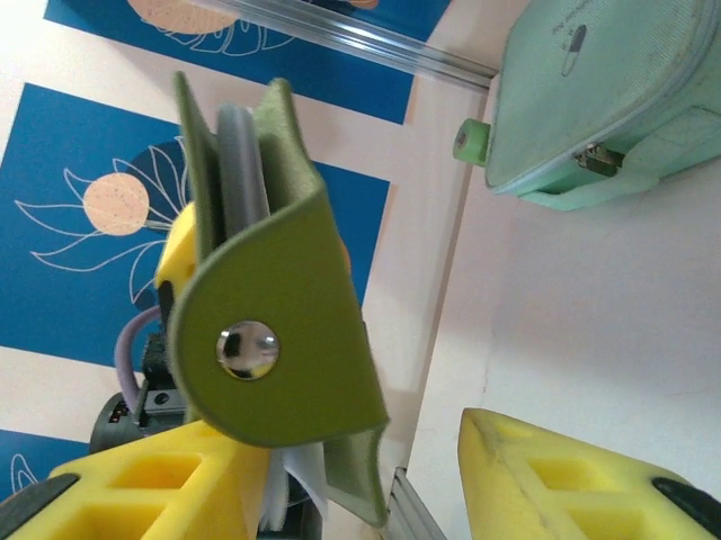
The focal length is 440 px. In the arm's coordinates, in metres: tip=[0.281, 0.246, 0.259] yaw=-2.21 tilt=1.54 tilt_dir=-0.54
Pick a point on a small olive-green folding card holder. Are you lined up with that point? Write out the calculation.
Small olive-green folding card holder: pixel (301, 411)
Spot straight below the gripper: (371, 429)
Offset right in the image ≈ 0.019 m (measured parallel to the ground, though from here the point appears left of the landing spot)
Offset up in the image ≈ -0.016 m (measured parallel to the ground, though from here the point appears above the landing spot)
Image right, in the arm's axes = (cos(yaw), sin(yaw)) = (cos(-2.21), sin(-2.21)) = (-0.597, -0.803)
Image up, in the arm's axes = (-sin(yaw), cos(yaw)) = (0.803, -0.597)
Move = offset right × image right + offset up × image up = 0.019 × (-0.597, -0.803) + (-0.016) × (0.803, -0.597) = (-0.024, -0.006) m
New position = tip + move = (0.281, 0.246) + (-0.024, -0.006) = (0.257, 0.240) m
Length of the move = √((-0.024)² + (-0.006)²) = 0.025 m
Lined up (within 0.02 m)? 0.025 ≥ 0.02, so no
